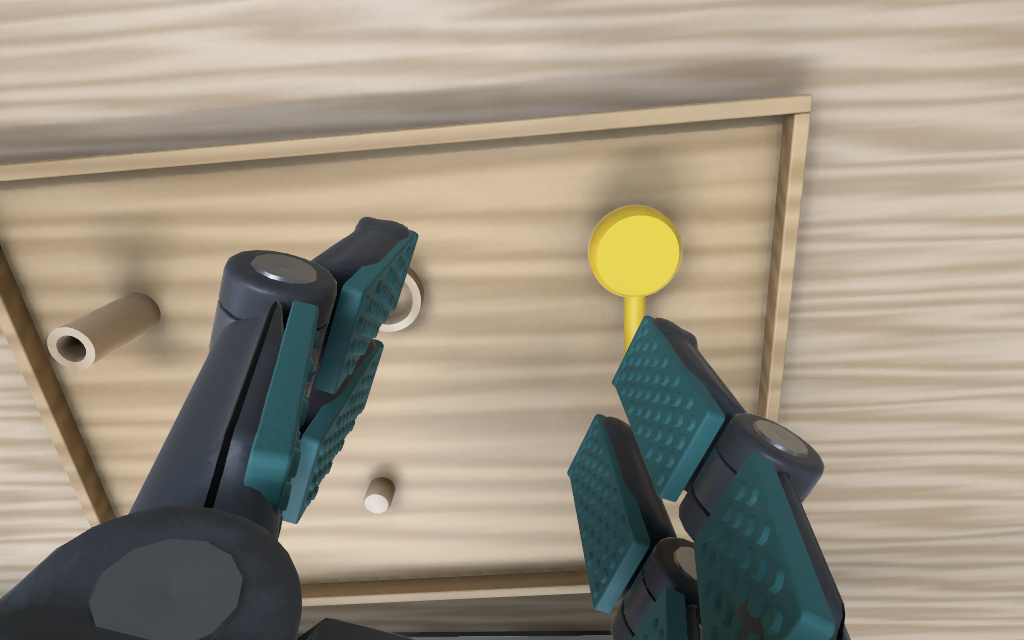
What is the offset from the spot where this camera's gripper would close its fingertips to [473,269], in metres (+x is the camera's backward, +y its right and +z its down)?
(-0.105, -0.013, -0.038)

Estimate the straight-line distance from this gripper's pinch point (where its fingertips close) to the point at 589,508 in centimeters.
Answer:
3.6

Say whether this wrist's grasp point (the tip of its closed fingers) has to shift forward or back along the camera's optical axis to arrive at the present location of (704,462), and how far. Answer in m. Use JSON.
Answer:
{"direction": "back", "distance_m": 0.023}

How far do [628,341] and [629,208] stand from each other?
0.170ft

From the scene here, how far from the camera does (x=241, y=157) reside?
208 millimetres

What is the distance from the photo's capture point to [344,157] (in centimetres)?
21.7

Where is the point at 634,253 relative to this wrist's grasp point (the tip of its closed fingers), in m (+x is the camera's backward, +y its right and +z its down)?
(-0.074, 0.048, -0.041)

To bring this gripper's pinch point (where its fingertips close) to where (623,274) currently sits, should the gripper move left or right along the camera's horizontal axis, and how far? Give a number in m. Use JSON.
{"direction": "right", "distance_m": 0.045}

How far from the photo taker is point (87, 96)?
0.710 feet

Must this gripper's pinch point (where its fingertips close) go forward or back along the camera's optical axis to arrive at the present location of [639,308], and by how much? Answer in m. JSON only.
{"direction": "forward", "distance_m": 0.084}

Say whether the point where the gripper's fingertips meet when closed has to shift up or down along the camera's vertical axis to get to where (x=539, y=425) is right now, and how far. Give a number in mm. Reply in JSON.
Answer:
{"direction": "down", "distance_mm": 33}

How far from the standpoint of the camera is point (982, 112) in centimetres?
21.3

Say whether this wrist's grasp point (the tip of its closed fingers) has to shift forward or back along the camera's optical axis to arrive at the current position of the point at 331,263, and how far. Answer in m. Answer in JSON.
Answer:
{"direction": "back", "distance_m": 0.034}

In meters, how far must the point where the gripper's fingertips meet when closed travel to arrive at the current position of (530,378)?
0.124

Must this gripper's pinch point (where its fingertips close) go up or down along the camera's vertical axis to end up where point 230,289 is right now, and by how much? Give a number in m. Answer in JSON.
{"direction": "up", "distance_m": 0.021}

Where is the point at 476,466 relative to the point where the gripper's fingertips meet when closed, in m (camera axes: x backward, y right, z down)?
(-0.141, -0.014, 0.054)

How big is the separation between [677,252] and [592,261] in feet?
0.101

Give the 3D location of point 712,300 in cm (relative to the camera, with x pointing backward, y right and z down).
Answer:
(-23.6, 8.5, -0.8)

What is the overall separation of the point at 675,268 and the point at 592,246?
0.032m

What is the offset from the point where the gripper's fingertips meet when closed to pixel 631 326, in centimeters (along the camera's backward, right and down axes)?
(-8.7, 5.0, -1.4)
